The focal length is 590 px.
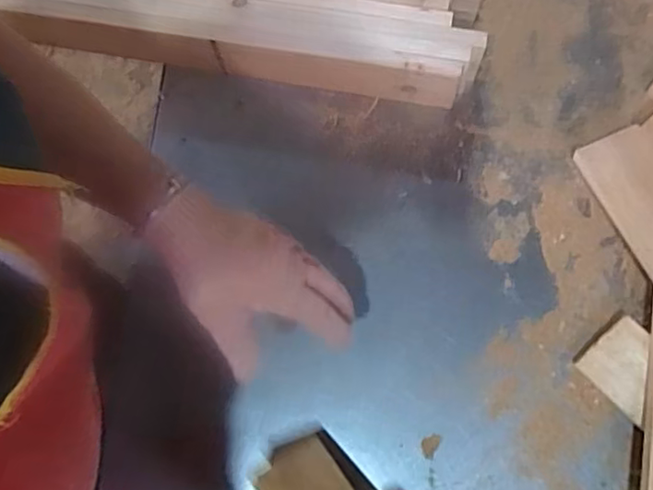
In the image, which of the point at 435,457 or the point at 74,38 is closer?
the point at 435,457

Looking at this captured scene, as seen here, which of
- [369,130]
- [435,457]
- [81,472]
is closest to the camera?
[81,472]

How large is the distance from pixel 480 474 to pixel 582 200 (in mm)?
296

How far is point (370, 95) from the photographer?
657 mm

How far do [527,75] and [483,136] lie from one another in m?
0.093

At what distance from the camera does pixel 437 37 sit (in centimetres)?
60.2

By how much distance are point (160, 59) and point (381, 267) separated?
1.144 ft

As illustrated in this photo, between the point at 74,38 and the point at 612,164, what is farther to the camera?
the point at 74,38

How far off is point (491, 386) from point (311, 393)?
0.584 ft

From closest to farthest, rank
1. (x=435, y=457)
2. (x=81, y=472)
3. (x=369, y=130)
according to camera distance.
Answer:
(x=81, y=472), (x=435, y=457), (x=369, y=130)

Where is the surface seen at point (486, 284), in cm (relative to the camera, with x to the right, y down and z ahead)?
(16.4, 4.0, 60.7)

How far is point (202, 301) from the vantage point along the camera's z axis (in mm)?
447

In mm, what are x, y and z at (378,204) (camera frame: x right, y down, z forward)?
(56, -44, 626)

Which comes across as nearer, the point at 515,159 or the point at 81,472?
the point at 81,472

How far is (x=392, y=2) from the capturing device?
615mm

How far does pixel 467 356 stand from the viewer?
59.8 cm

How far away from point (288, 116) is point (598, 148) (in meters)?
0.333

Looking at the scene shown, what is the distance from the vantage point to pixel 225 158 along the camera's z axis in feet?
2.110

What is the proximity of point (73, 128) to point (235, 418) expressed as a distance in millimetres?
313

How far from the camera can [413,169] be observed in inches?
25.05

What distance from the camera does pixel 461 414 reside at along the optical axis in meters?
0.591

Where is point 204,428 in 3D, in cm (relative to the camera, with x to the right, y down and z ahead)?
(-11.7, 17.6, 59.1)

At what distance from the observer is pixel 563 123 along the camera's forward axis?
0.642 metres
